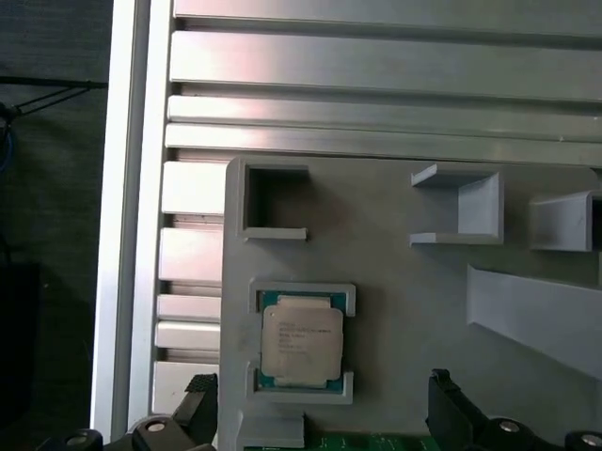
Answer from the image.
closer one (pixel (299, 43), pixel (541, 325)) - Pixel (541, 325).
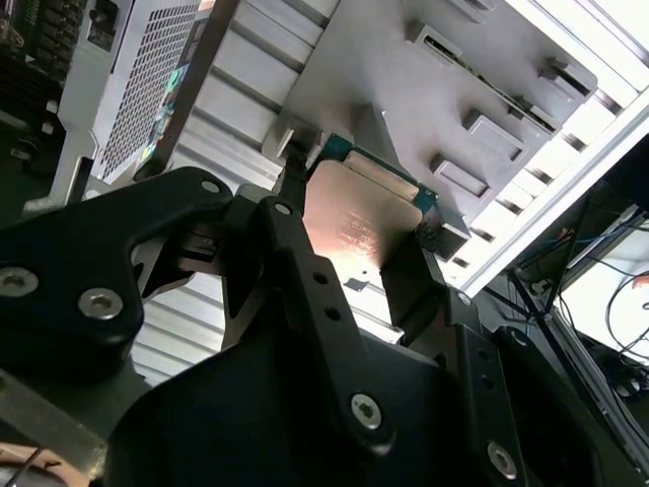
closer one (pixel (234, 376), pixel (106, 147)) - Pixel (234, 376).
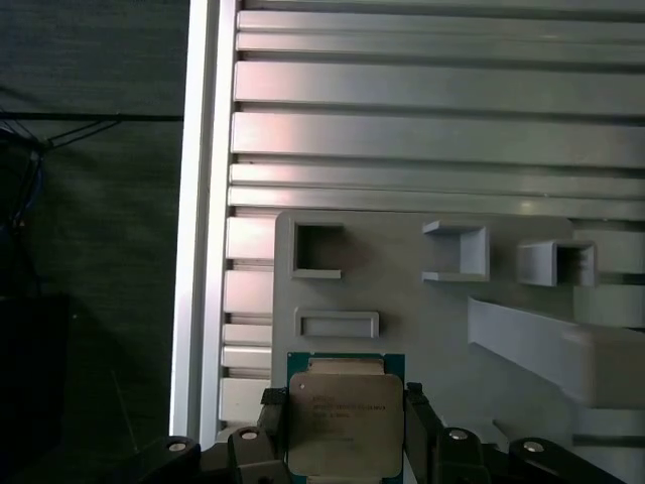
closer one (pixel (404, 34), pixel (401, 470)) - Pixel (401, 470).
